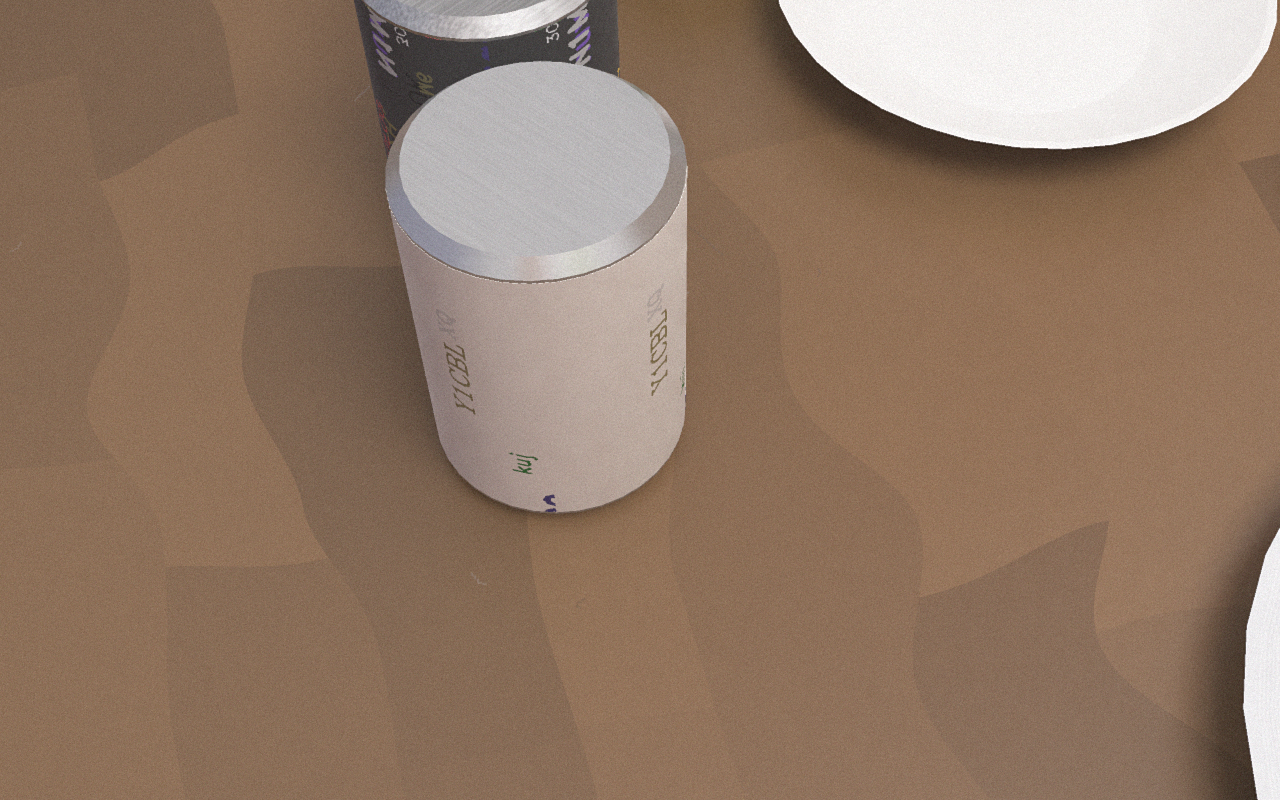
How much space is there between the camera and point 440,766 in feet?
1.34

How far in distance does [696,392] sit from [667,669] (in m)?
0.09

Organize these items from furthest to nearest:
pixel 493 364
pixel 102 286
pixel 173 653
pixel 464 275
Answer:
pixel 102 286, pixel 173 653, pixel 493 364, pixel 464 275

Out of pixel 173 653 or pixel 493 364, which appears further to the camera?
pixel 173 653

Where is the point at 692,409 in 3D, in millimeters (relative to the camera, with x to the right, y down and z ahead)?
(16, 3, 473)

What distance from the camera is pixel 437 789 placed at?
15.93 inches

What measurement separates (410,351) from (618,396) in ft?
0.34

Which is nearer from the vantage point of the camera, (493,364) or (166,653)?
(493,364)

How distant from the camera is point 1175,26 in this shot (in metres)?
0.56

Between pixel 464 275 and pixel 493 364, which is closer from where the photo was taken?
pixel 464 275

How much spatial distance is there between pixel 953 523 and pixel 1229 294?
0.13 meters

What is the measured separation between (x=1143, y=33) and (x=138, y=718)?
0.40 m

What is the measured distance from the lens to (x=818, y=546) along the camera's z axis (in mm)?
445

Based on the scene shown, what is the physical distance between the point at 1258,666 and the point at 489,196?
0.22 metres

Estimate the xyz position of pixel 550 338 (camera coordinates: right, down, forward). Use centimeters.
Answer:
(-2.2, -1.5, 38.3)

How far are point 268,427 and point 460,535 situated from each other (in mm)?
71

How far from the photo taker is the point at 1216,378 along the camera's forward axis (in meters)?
0.48

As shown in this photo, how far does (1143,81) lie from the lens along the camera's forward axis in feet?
1.78

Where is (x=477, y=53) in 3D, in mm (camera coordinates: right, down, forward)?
(-43, -92, 419)

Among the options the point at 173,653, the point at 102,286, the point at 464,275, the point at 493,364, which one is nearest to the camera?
the point at 464,275

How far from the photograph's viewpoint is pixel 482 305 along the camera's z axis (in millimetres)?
376

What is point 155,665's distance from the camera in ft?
1.40

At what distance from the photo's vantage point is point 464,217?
372mm
